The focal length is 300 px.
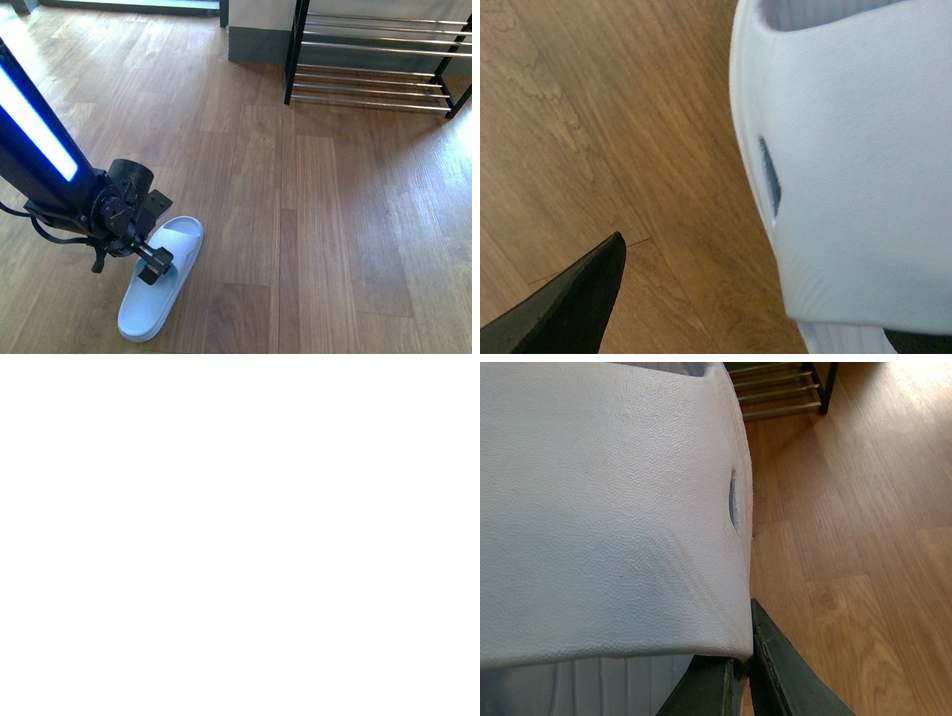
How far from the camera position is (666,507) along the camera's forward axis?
0.216 ft

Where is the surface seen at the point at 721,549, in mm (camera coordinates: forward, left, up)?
(74, -1, -3)

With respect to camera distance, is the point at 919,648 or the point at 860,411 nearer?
the point at 919,648

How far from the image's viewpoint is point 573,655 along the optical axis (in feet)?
0.182

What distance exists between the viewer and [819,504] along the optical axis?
602mm

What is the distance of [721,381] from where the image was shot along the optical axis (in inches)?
3.64

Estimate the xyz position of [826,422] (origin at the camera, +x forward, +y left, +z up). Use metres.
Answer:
(0.720, -0.265, 0.280)

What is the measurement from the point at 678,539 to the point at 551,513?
0.086 ft

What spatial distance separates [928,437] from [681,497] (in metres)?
0.789

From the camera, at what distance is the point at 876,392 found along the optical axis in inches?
29.70

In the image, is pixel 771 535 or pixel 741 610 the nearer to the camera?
pixel 741 610

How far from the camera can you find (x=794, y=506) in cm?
60.8

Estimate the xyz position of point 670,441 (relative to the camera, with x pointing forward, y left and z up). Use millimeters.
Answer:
(72, 11, 23)

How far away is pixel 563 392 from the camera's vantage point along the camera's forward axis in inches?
2.81

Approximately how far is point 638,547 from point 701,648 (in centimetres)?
2.5

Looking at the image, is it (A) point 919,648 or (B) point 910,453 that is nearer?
(A) point 919,648

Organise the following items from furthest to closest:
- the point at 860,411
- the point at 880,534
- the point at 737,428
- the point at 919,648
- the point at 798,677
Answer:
the point at 860,411, the point at 880,534, the point at 919,648, the point at 737,428, the point at 798,677

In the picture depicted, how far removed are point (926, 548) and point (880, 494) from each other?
0.434 ft

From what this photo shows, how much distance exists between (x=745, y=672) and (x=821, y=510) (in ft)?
1.839

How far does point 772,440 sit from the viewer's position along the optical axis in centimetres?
70.8

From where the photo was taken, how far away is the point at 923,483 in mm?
597

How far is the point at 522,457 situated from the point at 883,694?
0.507 m

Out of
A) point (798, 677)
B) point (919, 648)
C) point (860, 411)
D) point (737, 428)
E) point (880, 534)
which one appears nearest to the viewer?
point (798, 677)
